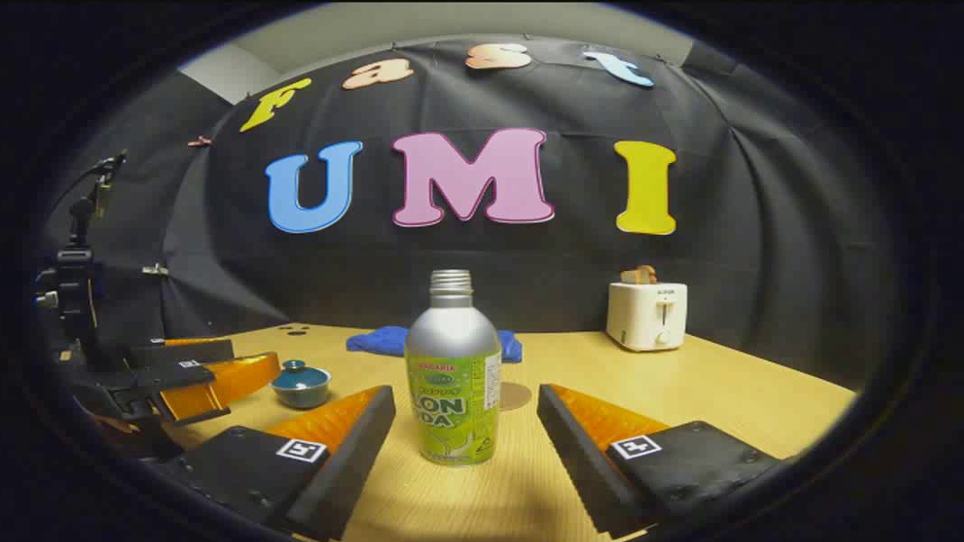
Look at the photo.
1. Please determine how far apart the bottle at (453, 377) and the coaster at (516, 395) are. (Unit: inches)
9 inches
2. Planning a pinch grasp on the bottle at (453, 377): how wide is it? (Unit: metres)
0.06 metres
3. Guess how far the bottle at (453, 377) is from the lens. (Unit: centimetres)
17 centimetres
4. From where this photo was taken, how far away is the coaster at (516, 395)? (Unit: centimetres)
35 centimetres
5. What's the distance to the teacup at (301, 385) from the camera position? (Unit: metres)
0.27 metres
